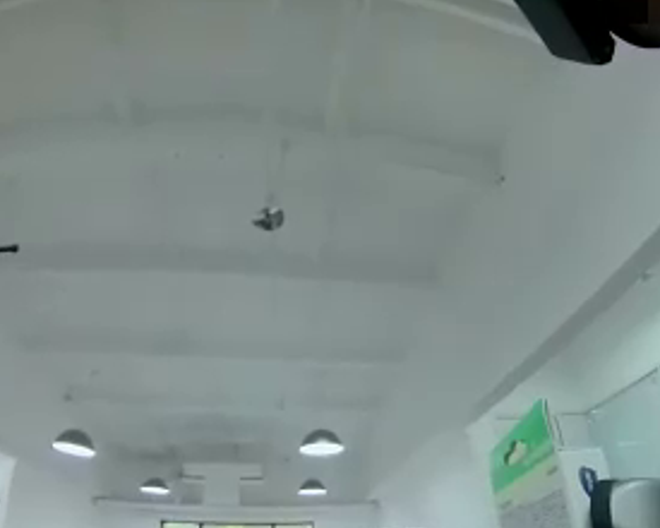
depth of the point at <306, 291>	429cm
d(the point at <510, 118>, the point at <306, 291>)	275cm
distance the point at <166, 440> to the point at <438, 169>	681cm
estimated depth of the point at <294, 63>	259cm
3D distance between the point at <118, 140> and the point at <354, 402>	505cm
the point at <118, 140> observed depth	289cm
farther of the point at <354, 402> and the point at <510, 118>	the point at <354, 402>
